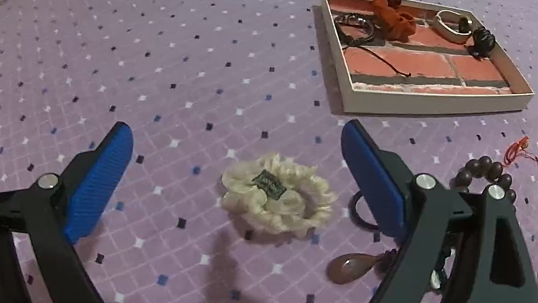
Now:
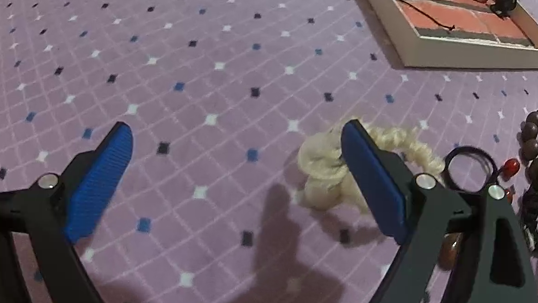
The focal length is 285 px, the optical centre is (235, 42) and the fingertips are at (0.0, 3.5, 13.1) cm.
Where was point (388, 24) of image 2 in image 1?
[339, 74]
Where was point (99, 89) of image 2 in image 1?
[103, 116]
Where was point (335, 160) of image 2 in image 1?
[250, 181]
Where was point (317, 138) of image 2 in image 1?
[241, 164]
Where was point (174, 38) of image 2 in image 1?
[160, 80]
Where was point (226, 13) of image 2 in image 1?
[204, 61]
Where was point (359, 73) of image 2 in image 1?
[299, 117]
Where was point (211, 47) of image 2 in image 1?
[185, 90]
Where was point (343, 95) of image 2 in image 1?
[276, 134]
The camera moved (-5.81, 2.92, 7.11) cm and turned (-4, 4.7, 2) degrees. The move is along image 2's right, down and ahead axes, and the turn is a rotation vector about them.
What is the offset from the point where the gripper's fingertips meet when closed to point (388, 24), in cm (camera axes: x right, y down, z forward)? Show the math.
Match in image 1: (339, 74)
Lens distortion: too large to triangulate
Depth: about 25.7 cm
Right of the camera: about 15.4 cm
Down from the camera: about -1.8 cm
From the fingertips = (right, down, depth) - fingertips = (15.4, -1.8, 25.7) - (0.0, 3.5, 13.1) = (15.4, -5.3, 12.6) cm
Would closing now pinch that exact spot? no
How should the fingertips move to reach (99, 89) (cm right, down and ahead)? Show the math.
Match in image 1: (103, 116)
Lens distortion: too large to triangulate
Depth: about 19.2 cm
Right of the camera: about -10.0 cm
Down from the camera: about 3.5 cm
From the fingertips = (right, down, depth) - fingertips = (-10.0, 3.5, 19.2) - (0.0, 3.5, 13.1) = (-10.0, 0.0, 6.1) cm
Would closing now pinch that exact spot? no
